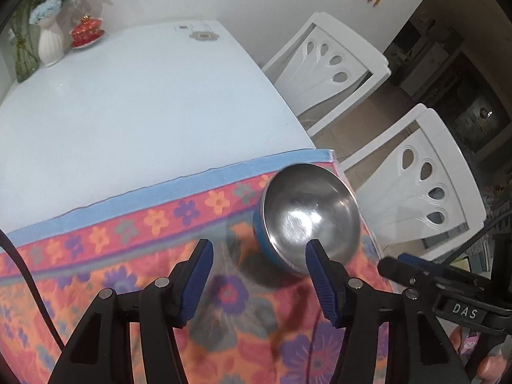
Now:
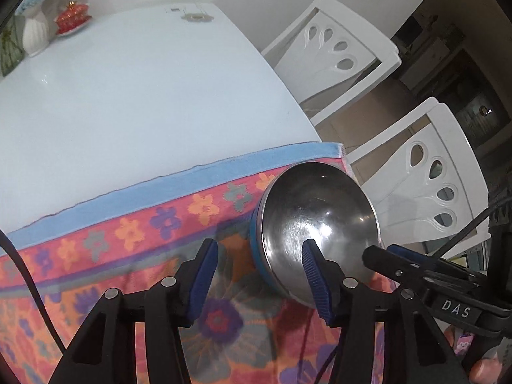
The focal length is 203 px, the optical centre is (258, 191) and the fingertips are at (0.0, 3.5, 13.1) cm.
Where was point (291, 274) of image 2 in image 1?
[290, 254]
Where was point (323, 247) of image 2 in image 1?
[315, 231]
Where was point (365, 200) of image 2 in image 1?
[349, 194]
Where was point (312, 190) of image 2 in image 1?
[304, 186]
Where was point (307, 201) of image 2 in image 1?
[300, 195]
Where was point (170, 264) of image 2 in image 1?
[188, 246]
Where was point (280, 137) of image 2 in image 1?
[279, 145]
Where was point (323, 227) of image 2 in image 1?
[313, 216]
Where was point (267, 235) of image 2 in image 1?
[269, 223]
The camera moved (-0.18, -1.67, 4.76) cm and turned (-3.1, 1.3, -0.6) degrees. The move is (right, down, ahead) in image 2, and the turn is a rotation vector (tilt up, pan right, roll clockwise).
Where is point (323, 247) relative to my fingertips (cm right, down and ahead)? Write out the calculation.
Match in image 1: (315, 231)
Lens distortion: small
With the camera's turn undone = (315, 231) rotated by (3.1, -1.3, 0.6) degrees = (309, 220)
Shift in y = 220 - 247 = -27 px
Pixels from centre = 220 - 191 = 29 px
Depth = (focal length * move down - pixels from centre * move ahead) / shift = (203 * (-1.67) - 29 * 4.76) / (-27) = (-339.01 - 138.04) / (-27) = -477.05 / (-27) = 17.7 cm
Right of the camera ~ 6.0 cm
Down from the camera ~ 5.2 cm
From the fingertips = (right, down, depth) - fingertips = (6.0, 5.2, 17.7) - (0.0, 3.5, 13.1) = (6.0, 1.7, 4.6) cm
Between the fingers? no
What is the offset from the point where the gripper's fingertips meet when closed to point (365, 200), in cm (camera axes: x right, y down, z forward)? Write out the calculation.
Match in image 1: (349, 194)
Lens distortion: too large to triangulate
Estimated depth ~ 17.2 cm
Right of the camera ~ 10.0 cm
Down from the camera ~ 0.9 cm
From the fingertips = (right, down, depth) - fingertips = (10.0, 0.9, 17.2) - (0.0, 3.5, 13.1) = (10.0, -2.6, 4.1) cm
Between the fingers? no
